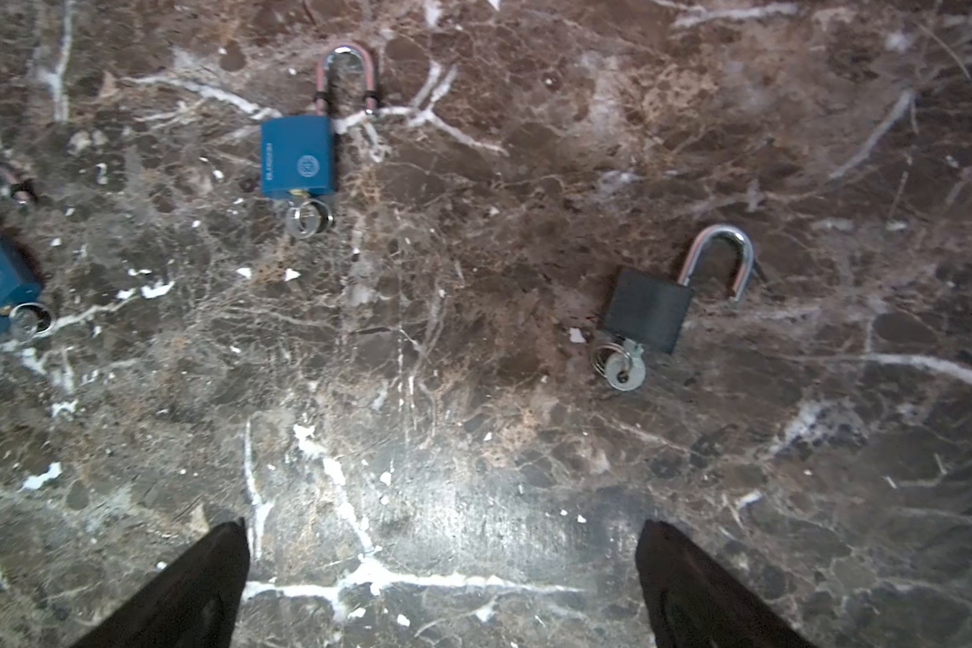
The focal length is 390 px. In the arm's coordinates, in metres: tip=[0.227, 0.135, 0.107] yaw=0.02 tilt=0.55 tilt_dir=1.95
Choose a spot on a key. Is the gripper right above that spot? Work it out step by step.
Key: at (621, 369)
Going straight down, the gripper lands at: (478, 440)
Offset right in the image: about 0.064 m
Offset up in the image: about 0.034 m
Image right, in the arm's axes = (cos(yaw), sin(yaw)) = (cos(0.02), sin(0.02)) = (1.000, 0.020)
Image up, in the arm's axes = (-sin(yaw), cos(yaw)) = (-0.020, 1.000)
Move = offset right * image right + offset up * image up = 0.064 * (1.000, 0.020) + 0.034 * (-0.020, 1.000) = (0.063, 0.035) m
New position = tip + move = (0.227, 0.135) + (0.063, 0.035) = (0.290, 0.170) m
Length of the move = sqrt(0.063^2 + 0.035^2) = 0.072 m
Lined up (within 0.02 m)? 0.072 >= 0.02, so no
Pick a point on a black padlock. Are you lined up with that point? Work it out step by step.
Black padlock: at (647, 311)
Going straight down, the gripper lands at: (478, 440)
Offset right in the image: about 0.073 m
Offset up in the image: about 0.057 m
Image right, in the arm's axes = (cos(yaw), sin(yaw)) = (cos(0.02), sin(0.02)) = (1.000, 0.020)
Image up, in the arm's axes = (-sin(yaw), cos(yaw)) = (-0.020, 1.000)
Move = offset right * image right + offset up * image up = 0.073 * (1.000, 0.020) + 0.057 * (-0.020, 1.000) = (0.072, 0.058) m
New position = tip + move = (0.227, 0.135) + (0.072, 0.058) = (0.299, 0.193) m
Length of the move = sqrt(0.072^2 + 0.058^2) = 0.092 m
Lined up (within 0.02 m)? 0.092 >= 0.02, so no
